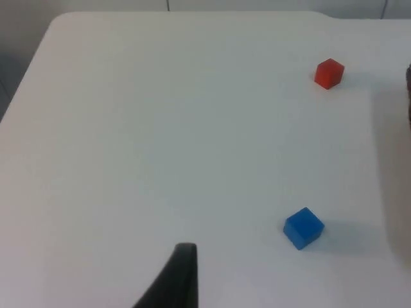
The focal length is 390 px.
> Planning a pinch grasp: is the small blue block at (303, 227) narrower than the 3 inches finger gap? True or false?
true
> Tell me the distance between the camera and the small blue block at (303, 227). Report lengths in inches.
16.4 inches
